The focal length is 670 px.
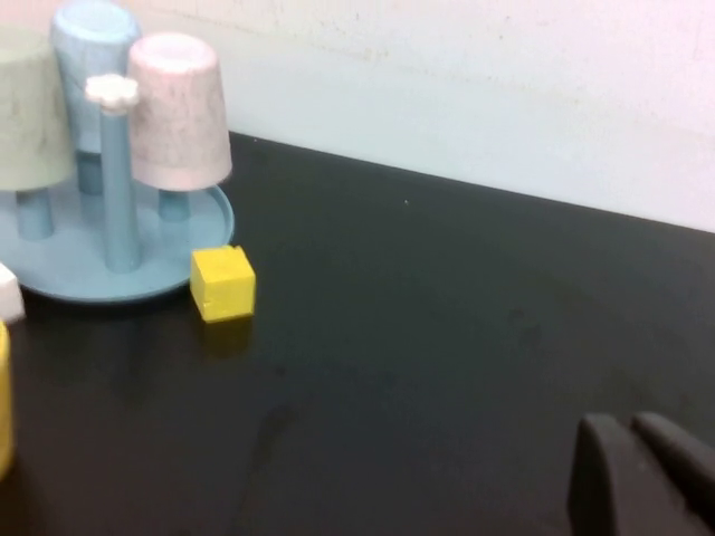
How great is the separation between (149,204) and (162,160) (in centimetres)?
7.9

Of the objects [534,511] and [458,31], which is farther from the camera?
[458,31]

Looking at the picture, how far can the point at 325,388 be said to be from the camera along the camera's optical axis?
0.407 metres

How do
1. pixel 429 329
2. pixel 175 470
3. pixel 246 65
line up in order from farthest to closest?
pixel 246 65 → pixel 429 329 → pixel 175 470

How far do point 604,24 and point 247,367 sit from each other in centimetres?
39.8

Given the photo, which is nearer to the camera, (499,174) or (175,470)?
(175,470)

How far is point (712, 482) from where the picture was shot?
0.089 metres

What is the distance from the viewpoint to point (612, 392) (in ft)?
1.474

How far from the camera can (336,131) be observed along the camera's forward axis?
2.064 ft

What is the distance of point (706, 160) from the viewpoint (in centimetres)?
60.9

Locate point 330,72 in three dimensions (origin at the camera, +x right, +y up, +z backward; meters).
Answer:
(-0.016, 0.180, -0.596)

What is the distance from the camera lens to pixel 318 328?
17.51 inches

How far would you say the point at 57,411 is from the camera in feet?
1.185

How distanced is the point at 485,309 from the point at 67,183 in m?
0.315

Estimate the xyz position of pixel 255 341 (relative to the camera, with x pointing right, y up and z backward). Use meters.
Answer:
(-0.059, -0.041, -0.425)

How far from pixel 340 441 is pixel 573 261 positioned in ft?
0.925

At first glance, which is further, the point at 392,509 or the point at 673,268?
the point at 673,268

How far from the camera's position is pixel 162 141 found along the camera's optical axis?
41.7 centimetres

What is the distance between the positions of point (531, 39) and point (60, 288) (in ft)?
1.351

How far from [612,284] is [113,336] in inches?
14.91

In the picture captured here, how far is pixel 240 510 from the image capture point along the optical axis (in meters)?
0.337

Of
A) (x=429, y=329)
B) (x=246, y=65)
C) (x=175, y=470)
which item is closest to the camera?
(x=175, y=470)

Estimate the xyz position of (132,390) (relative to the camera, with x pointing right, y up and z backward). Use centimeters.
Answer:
(-12.1, -6.4, -38.0)
